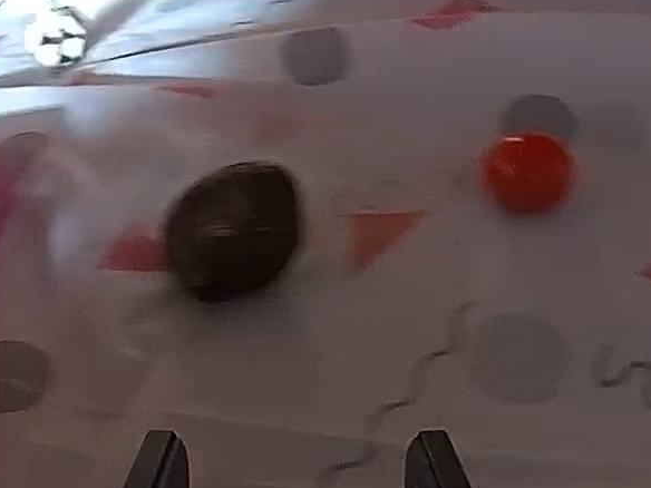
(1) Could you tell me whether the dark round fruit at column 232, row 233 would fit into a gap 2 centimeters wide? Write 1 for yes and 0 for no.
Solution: 0
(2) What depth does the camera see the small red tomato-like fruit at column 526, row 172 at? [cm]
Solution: 21.5 centimeters
